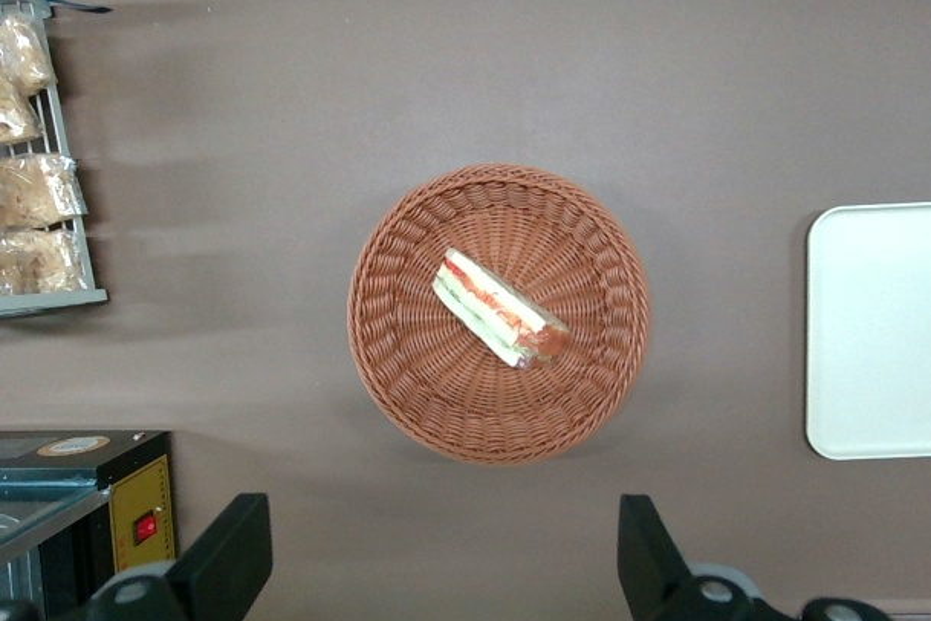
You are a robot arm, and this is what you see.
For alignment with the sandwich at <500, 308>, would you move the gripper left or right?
Should be right.
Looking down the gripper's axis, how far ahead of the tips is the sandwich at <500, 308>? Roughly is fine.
Close to 37cm.
